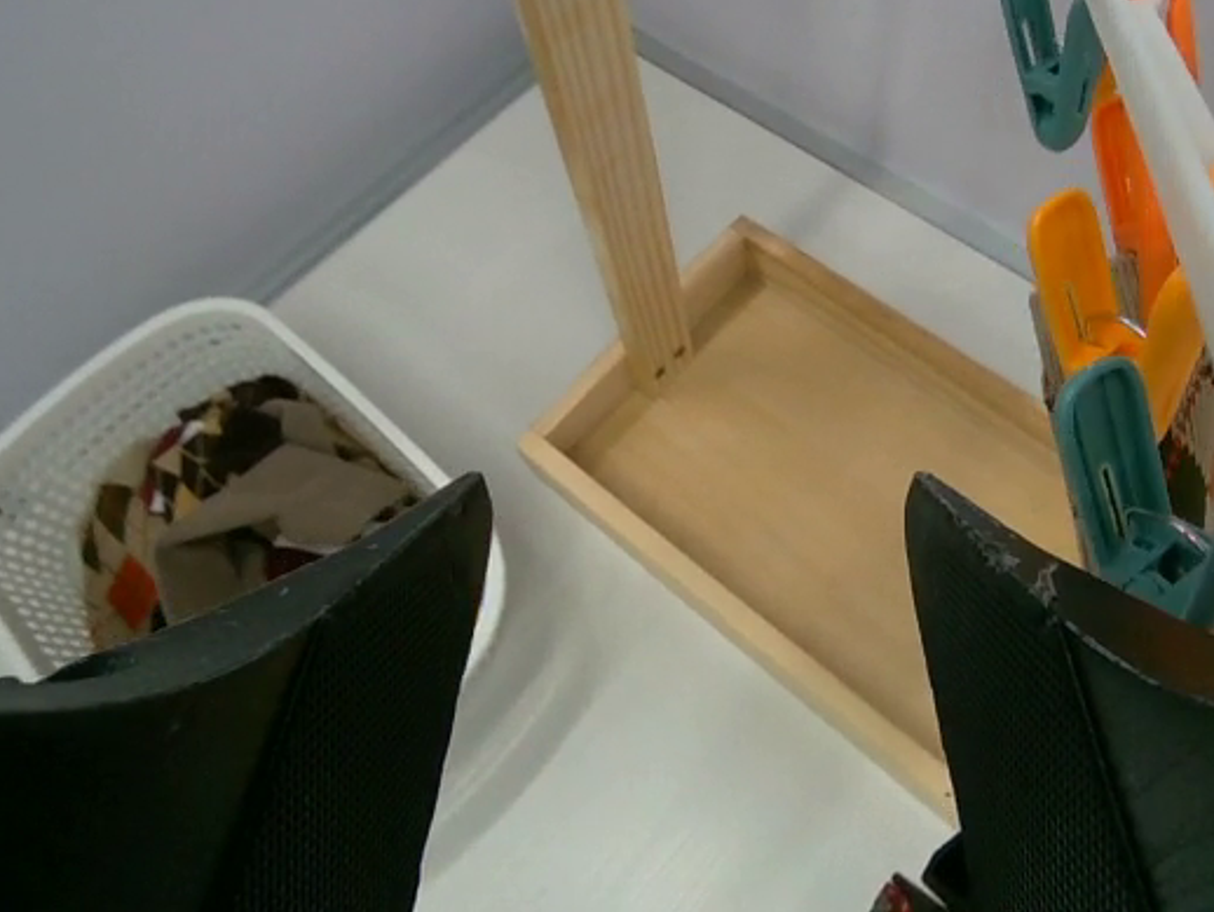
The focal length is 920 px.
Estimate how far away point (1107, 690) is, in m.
0.076
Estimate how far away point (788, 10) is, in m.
0.714
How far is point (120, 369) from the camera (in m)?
0.627
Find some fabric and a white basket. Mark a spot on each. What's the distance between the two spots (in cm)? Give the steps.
Fabric: pixel (256, 486), depth: about 53.4 cm
White basket: pixel (31, 484), depth: about 61.0 cm
Difference across the image: about 19.1 cm
Depth difference = 61.0 - 53.4 = 7.6 cm
Straight-line distance = sqrt(difference across the image^2 + depth difference^2) = sqrt(19.1^2 + 7.6^2) = 20.6 cm
